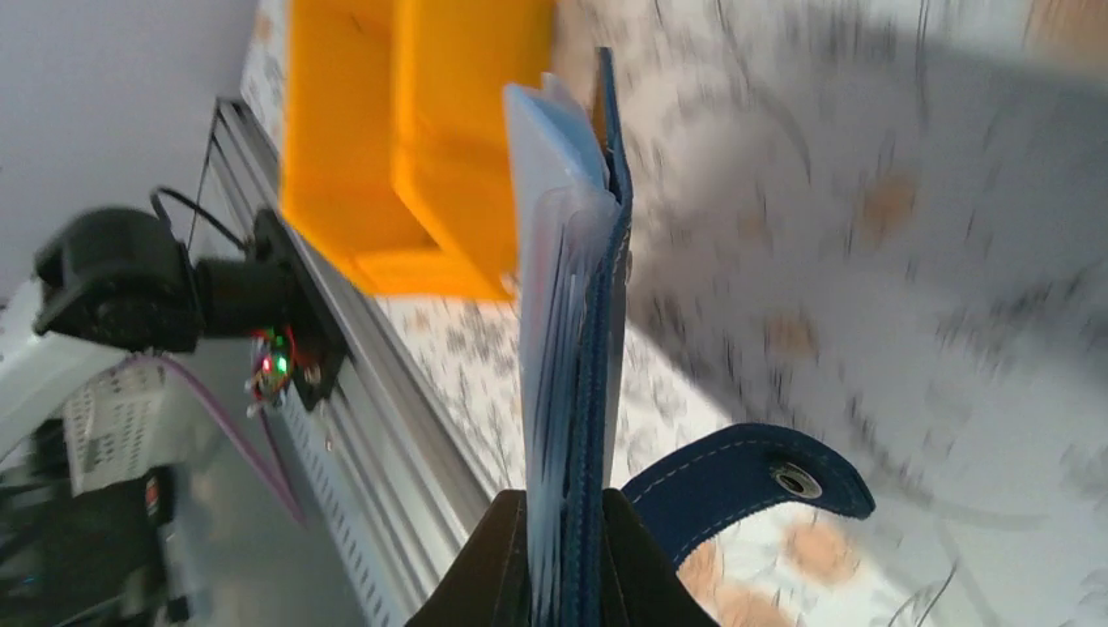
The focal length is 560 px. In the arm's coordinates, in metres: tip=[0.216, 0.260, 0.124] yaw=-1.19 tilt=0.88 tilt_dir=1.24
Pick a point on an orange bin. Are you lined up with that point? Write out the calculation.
Orange bin: at (382, 98)
Spot straight below the gripper: (760, 462)
Error right in the picture ~ -0.201 m
Error up in the picture ~ 0.170 m
Picture right, in the arm's axes = (cos(yaw), sin(yaw)) = (cos(-1.19), sin(-1.19)) = (0.372, -0.928)
Picture up, in the arm's axes = (-sin(yaw), cos(yaw)) = (0.928, 0.372)
Move = error right * picture right + error up * picture up = -0.201 * (0.372, -0.928) + 0.170 * (0.928, 0.372) = (0.083, 0.250) m
Goal = tip + move = (0.216, 0.260) + (0.083, 0.250) = (0.299, 0.510) m
Distance to move = sqrt(0.083**2 + 0.250**2) = 0.263 m
Lined up (within 0.02 m)? 0.263 >= 0.02, so no
